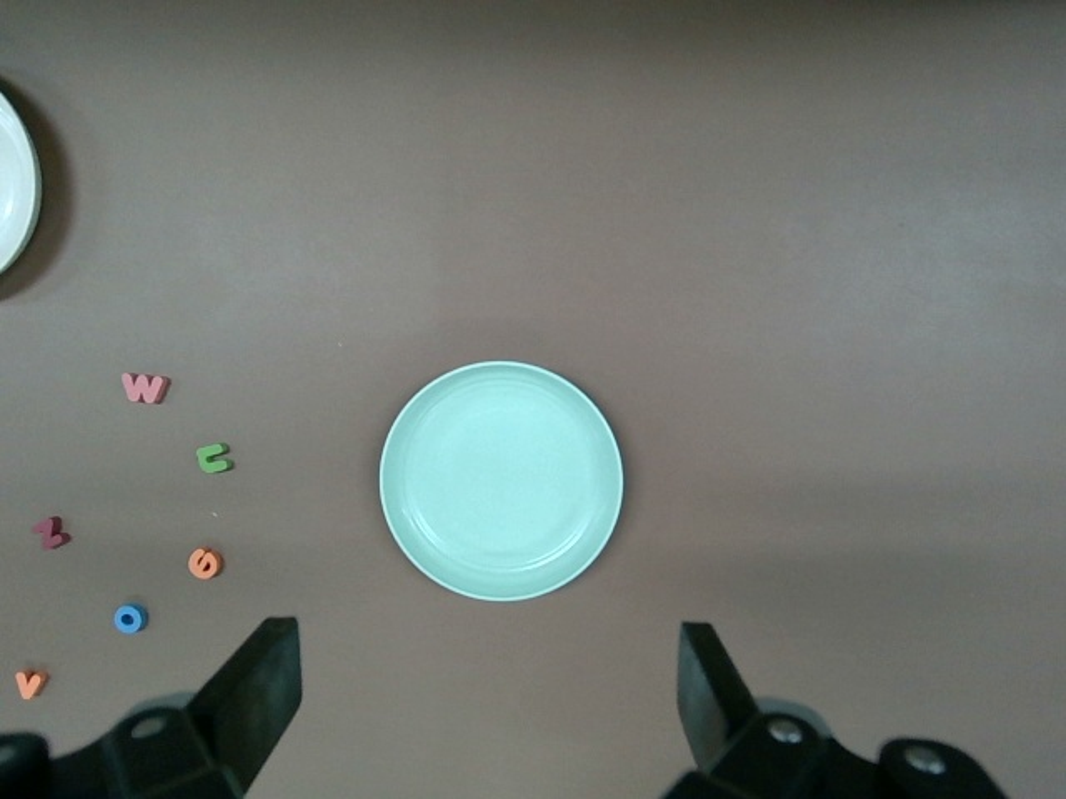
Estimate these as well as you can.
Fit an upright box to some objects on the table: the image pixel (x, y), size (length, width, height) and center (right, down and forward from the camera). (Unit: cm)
1. turquoise plate: [500, 480]; [19.5, 19.3, 1.8]; [-2.6, 6.8, 53.9] cm

